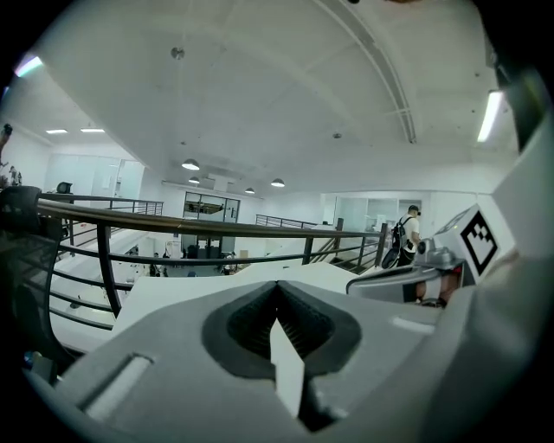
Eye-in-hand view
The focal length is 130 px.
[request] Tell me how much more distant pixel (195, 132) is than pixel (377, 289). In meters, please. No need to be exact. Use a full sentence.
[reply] Relative to pixel (377, 289), pixel (195, 132) is further back by 3.1 m.
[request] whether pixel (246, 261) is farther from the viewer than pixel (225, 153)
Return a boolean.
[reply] False
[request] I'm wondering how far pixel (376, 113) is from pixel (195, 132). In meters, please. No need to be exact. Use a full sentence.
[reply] Pixel (195, 132) and pixel (376, 113) are 5.0 m apart.
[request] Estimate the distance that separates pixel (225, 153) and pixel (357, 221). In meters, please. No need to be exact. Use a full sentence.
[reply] Pixel (225, 153) and pixel (357, 221) are 6.5 m apart.
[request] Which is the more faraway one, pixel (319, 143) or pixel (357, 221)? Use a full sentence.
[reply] Of pixel (319, 143) and pixel (357, 221), the more remote from the camera is pixel (357, 221).
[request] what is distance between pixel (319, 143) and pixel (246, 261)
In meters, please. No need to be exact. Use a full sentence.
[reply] distance from pixel (319, 143) to pixel (246, 261) is roughly 4.3 m
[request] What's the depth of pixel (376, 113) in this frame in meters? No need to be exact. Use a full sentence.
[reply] The picture puts pixel (376, 113) at a depth of 2.1 m.
